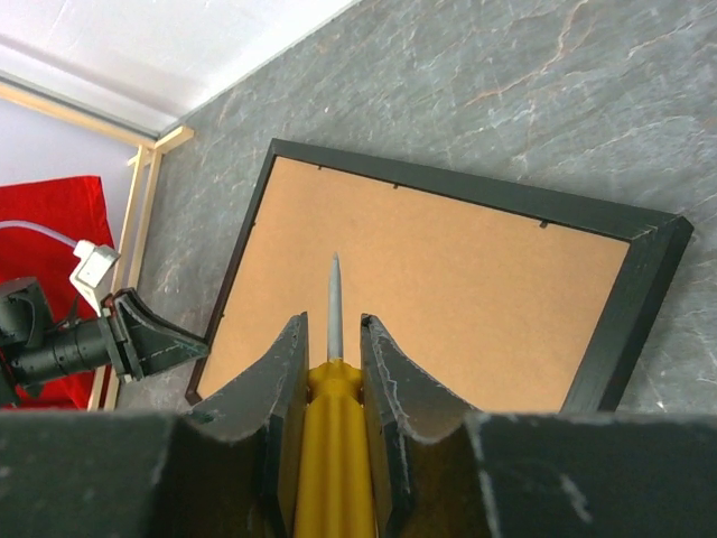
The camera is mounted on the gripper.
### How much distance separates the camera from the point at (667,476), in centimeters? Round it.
3 centimeters

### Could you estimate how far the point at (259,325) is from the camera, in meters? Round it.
0.52 meters

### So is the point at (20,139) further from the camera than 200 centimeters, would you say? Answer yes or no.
no

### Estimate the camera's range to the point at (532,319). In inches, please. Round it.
12 inches

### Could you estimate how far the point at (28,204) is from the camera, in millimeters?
663 millimeters

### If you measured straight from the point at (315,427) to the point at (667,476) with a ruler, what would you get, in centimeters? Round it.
8 centimeters

